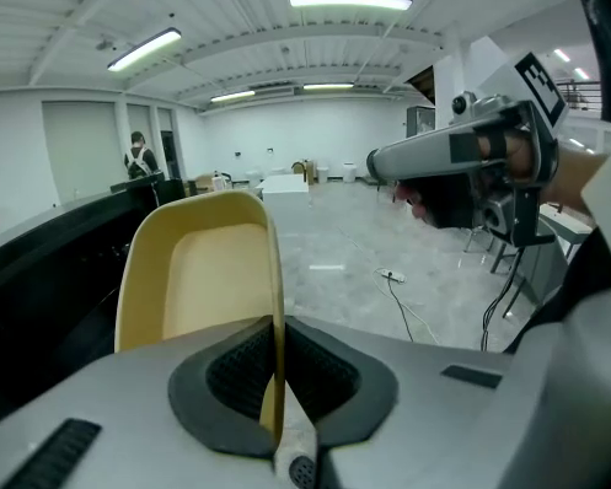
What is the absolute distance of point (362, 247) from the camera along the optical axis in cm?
212.6

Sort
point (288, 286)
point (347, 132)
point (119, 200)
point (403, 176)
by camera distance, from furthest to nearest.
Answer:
1. point (347, 132)
2. point (288, 286)
3. point (119, 200)
4. point (403, 176)

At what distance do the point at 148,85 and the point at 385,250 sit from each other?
531.8 centimetres

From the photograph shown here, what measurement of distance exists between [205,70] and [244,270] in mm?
4619

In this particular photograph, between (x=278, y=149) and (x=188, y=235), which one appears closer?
(x=188, y=235)

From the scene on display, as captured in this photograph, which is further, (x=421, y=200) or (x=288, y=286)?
(x=288, y=286)

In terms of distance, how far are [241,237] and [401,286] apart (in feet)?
5.526

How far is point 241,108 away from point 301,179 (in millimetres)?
3697

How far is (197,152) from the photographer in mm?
4690

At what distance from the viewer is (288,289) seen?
1.547 m

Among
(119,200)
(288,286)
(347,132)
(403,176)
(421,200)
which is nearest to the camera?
(403,176)

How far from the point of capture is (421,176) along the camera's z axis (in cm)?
11.8

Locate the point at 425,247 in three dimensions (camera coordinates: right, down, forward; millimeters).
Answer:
(1428, 59, 2068)

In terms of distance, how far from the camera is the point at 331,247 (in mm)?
2146

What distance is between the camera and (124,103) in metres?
2.063

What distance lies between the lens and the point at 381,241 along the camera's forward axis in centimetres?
224.3

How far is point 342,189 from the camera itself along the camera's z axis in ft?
14.895

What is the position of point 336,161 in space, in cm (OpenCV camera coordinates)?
(94.3, -238.8, 508.7)

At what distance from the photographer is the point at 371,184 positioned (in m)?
4.889

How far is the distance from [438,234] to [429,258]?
2.436ft

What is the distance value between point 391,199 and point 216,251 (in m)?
4.150

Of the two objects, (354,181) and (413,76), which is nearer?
(413,76)

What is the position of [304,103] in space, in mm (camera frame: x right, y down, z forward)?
(83, -3874, 4308)
